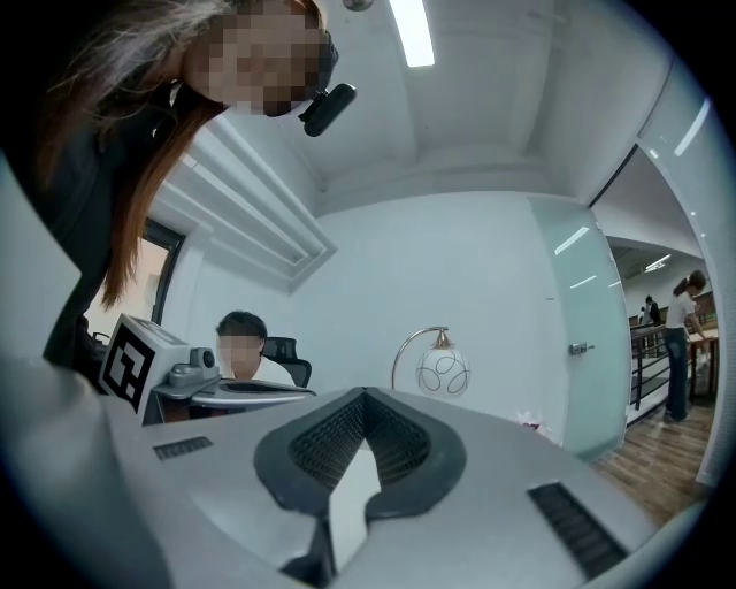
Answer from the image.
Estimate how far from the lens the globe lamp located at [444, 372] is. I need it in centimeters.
33.8 centimeters.
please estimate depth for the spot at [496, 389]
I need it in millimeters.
926 millimeters.
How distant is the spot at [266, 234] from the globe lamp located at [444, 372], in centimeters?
162.4 centimeters.
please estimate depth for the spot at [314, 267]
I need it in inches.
65.0 inches.
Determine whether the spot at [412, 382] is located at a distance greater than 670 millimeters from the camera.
Yes.
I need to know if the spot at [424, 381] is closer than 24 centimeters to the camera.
No.
